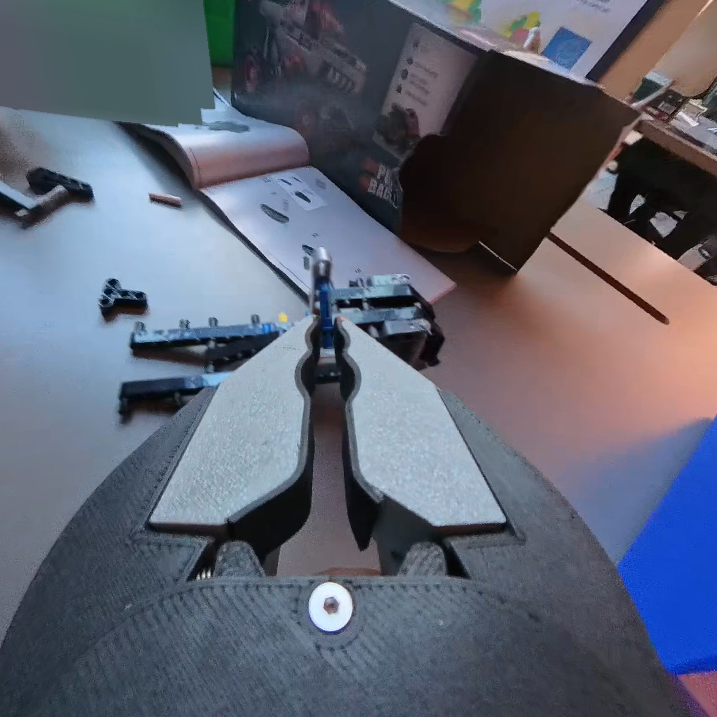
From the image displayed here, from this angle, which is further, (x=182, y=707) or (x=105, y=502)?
(x=105, y=502)

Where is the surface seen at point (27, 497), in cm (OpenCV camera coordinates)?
(-13.6, 5.7, 13.8)

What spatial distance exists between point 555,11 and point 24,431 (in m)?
0.493

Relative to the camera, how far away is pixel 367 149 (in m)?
0.314

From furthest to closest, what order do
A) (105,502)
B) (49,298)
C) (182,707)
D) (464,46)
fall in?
1. (464,46)
2. (49,298)
3. (105,502)
4. (182,707)

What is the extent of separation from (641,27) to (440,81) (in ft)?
0.626

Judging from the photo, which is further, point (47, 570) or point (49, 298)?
point (49, 298)

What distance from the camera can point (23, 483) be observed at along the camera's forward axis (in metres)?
0.140

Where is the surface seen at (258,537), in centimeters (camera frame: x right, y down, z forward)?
(-1.9, 3.3, 6.7)

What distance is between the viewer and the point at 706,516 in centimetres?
18.8

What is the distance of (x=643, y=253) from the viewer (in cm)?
49.0

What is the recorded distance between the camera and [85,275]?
0.208 m

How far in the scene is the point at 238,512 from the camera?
64 mm

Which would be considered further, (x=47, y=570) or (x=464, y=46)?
(x=464, y=46)

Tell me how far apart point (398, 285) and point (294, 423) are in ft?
0.412

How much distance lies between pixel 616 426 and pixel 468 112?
24.5cm

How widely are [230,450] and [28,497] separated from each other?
13.0 cm

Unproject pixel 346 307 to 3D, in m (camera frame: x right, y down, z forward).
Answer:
(-0.008, -0.026, 0.186)

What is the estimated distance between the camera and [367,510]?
72 mm

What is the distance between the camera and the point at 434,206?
1.074 feet

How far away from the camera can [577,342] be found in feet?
1.073

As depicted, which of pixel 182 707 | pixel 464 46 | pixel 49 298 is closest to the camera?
pixel 182 707

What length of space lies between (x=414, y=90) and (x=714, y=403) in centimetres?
35.1
